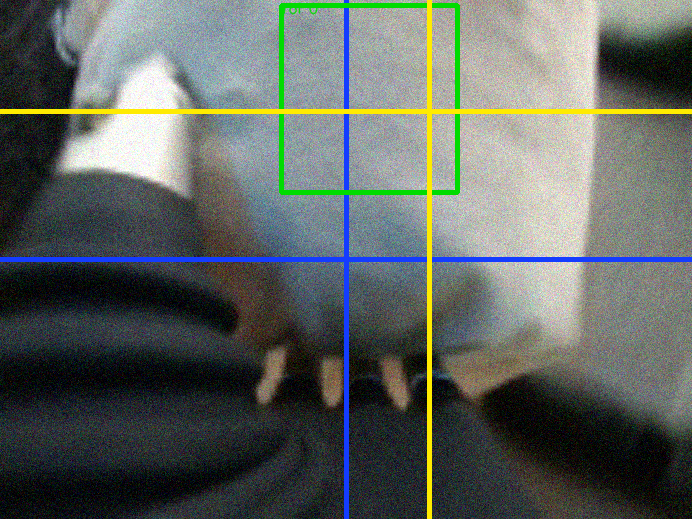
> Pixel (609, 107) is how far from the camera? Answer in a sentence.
It's about 300 millimeters away.
